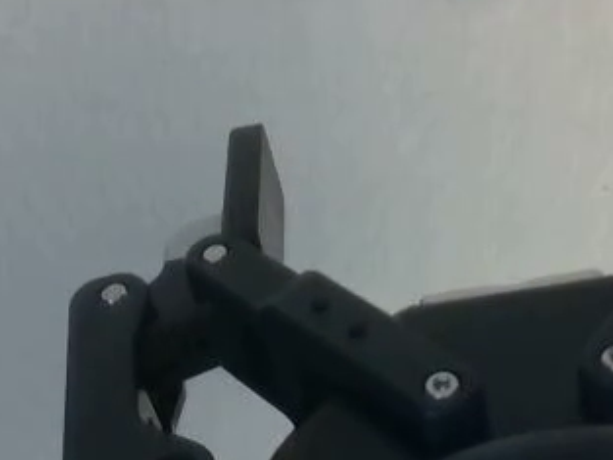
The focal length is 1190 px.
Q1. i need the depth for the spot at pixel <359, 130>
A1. About 45.4 cm from the camera.

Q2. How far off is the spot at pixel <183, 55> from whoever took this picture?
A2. 43.6 cm or so.

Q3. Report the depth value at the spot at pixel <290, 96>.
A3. Around 44.5 cm.

